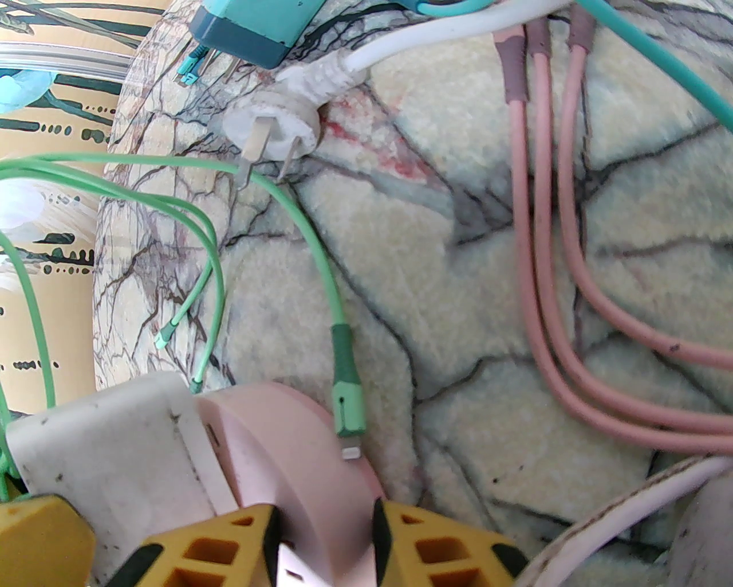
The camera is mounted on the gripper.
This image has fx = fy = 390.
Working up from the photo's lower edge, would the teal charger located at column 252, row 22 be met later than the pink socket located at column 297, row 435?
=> yes
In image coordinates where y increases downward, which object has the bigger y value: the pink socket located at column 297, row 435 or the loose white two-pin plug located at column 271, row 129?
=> the pink socket
